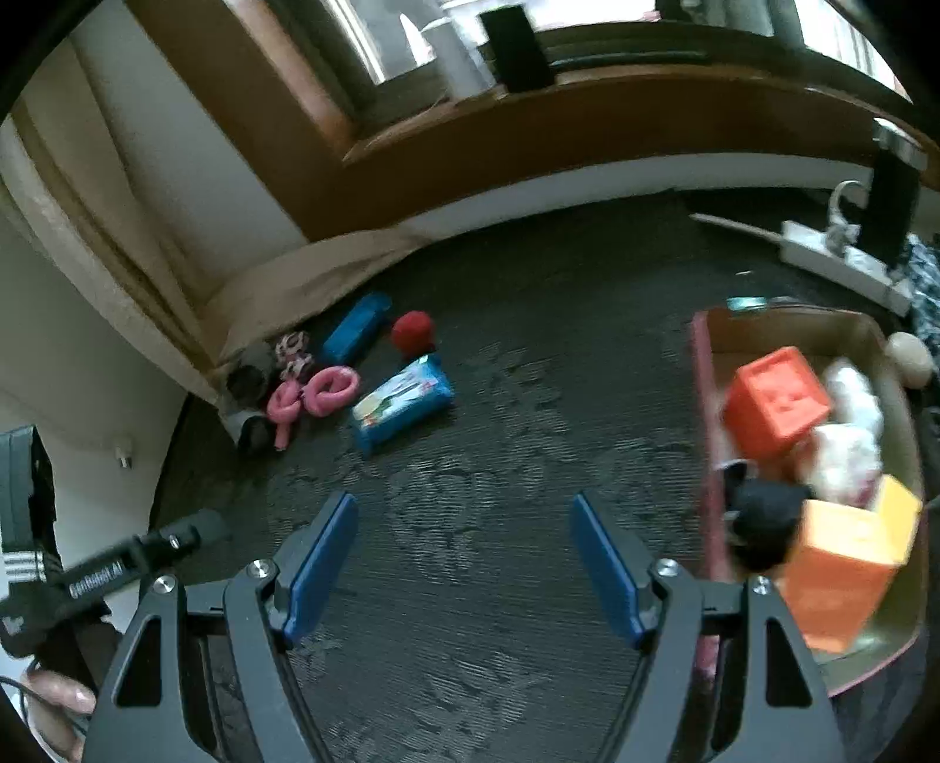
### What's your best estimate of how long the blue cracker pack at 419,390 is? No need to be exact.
95 mm

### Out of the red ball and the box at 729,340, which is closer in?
the box

